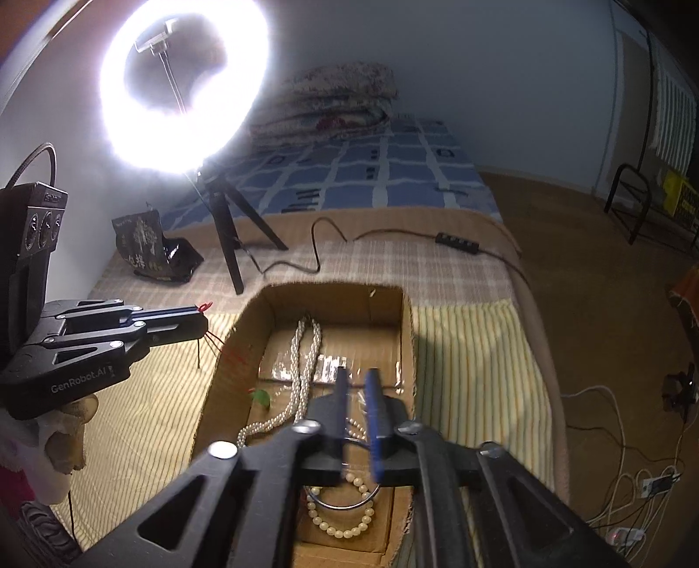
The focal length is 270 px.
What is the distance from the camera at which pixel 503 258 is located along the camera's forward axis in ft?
1.215

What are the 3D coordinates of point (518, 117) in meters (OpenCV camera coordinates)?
(0.951, -1.060, 1.033)

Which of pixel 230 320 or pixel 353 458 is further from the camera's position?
pixel 230 320

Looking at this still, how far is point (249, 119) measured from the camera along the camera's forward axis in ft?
2.791

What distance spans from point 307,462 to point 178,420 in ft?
0.951

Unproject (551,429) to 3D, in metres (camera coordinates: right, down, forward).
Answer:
(0.205, 0.129, 0.196)

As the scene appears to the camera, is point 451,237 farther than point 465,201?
No

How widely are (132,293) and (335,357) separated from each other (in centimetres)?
48.2

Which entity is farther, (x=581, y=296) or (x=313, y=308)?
(x=581, y=296)

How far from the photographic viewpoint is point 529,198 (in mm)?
1149

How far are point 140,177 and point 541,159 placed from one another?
2.017 meters

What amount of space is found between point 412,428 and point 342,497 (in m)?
0.174

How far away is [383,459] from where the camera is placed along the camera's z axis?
7.0cm

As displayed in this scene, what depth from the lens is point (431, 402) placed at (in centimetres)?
24.3

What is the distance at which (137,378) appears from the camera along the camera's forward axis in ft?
0.985

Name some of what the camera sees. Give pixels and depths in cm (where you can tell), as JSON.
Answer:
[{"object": "metal bangle", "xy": [341, 505]}, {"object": "beaded bracelet", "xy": [347, 533]}, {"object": "green pendant", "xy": [261, 396], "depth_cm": 26.7}]

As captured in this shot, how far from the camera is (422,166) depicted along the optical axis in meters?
0.677

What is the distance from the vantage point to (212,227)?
54.9cm
